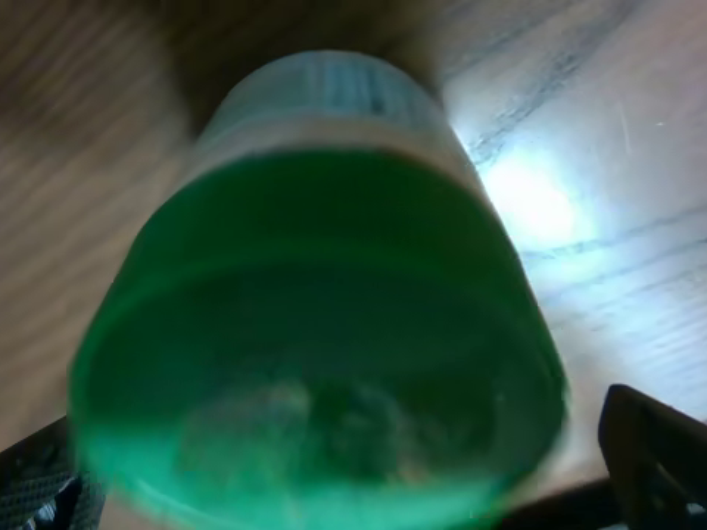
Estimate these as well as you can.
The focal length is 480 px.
| the green lid seen at 318,339 z-depth | 6 cm |
| the point at 130,217 camera distance | 14 cm |
| distance camera to the point at 196,389 | 6 cm |
| front-most of the point at 221,455, the point at 117,37 | the point at 221,455 |
| nearer item, the point at 114,133 vs the point at 551,308 | the point at 114,133 |
